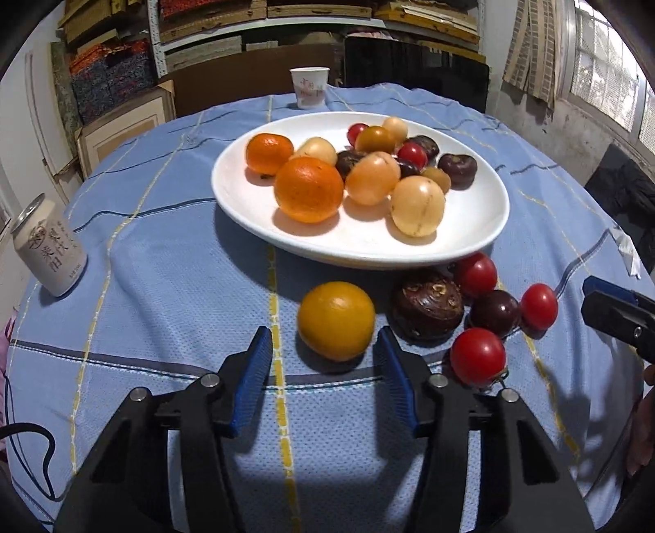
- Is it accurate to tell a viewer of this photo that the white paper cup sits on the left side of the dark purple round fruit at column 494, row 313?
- yes
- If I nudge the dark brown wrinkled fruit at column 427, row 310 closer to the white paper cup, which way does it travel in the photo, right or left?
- left
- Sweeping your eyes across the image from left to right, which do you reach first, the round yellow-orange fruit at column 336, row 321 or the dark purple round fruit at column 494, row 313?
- the round yellow-orange fruit
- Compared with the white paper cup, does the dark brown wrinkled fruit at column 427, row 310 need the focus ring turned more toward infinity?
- no
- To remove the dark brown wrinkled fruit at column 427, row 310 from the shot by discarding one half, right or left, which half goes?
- right
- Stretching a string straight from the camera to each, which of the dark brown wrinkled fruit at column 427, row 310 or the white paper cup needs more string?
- the white paper cup
